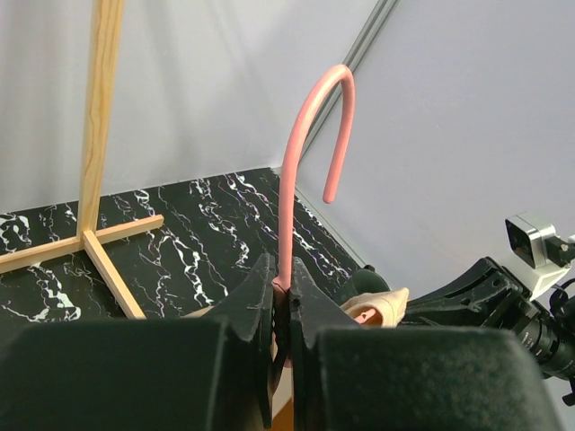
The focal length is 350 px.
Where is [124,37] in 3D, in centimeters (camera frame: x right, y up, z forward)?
(-21.6, 23.9, 45.6)

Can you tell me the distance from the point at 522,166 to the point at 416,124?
0.23m

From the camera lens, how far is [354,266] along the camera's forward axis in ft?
2.74

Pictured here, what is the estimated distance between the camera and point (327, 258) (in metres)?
0.81

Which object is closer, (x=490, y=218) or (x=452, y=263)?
(x=490, y=218)

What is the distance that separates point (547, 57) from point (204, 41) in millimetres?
587

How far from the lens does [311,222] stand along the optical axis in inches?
34.47

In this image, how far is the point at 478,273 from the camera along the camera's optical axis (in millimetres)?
355

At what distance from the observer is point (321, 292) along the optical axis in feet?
0.33

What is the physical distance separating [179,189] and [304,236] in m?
0.30

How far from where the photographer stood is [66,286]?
0.50 meters

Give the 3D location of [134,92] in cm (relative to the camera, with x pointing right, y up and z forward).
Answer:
(-23.4, 19.2, 52.7)

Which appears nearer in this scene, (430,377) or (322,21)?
(430,377)

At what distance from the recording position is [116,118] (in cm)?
54.0

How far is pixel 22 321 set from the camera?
449 millimetres

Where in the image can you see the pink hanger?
(291, 159)

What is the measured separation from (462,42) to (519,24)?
9.5 centimetres

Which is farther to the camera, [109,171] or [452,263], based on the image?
[452,263]
